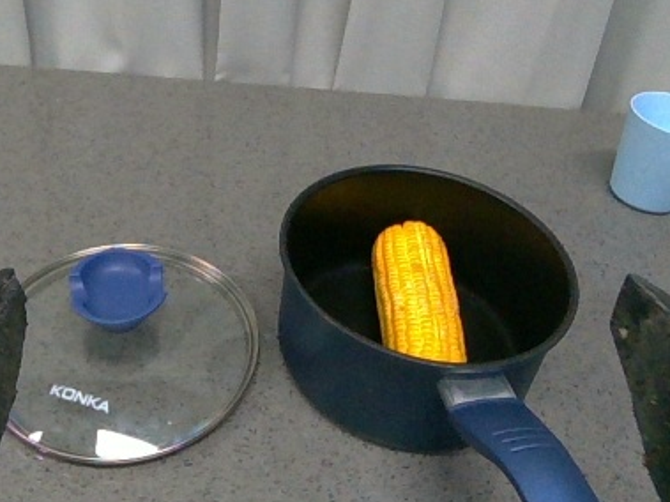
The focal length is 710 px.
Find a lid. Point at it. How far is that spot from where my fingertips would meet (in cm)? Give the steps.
Where the fingertips would meet: pixel (319, 295), depth ≈ 10.2 cm
Lid: pixel (149, 357), depth ≈ 43.1 cm
Forward = object depth − fingertip depth = 43.1 − 10.2 = 32.9 cm
Right of the fingertips ≈ -7.1 cm
Down from the fingertips ≈ 9.8 cm
Straight-line distance = √(forward² + right² + down²) = √(32.9² + (-7.1)² + 9.8²) = 35.1 cm
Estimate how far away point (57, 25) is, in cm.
73.4
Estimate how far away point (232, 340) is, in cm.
44.7
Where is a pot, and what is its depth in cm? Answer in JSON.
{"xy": [400, 402], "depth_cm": 35.8}
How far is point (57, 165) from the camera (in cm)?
60.2
